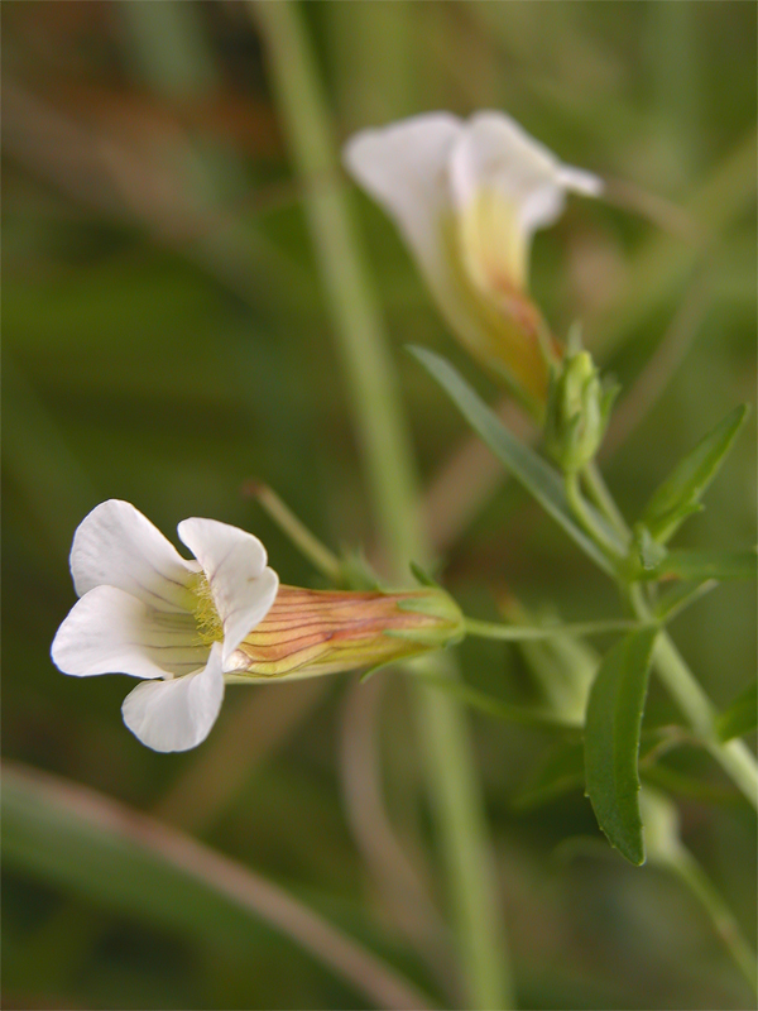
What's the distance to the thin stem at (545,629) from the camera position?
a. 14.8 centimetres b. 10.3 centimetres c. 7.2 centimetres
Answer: c. 7.2 centimetres
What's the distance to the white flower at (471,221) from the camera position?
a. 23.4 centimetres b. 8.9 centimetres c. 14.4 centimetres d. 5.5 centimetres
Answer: b. 8.9 centimetres
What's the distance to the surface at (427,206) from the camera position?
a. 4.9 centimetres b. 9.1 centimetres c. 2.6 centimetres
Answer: b. 9.1 centimetres
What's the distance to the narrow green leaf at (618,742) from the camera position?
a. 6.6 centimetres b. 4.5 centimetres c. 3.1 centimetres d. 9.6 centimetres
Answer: a. 6.6 centimetres
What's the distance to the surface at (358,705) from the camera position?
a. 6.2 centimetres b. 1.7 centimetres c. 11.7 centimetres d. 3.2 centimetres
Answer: c. 11.7 centimetres
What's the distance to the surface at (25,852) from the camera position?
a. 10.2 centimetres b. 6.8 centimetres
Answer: a. 10.2 centimetres
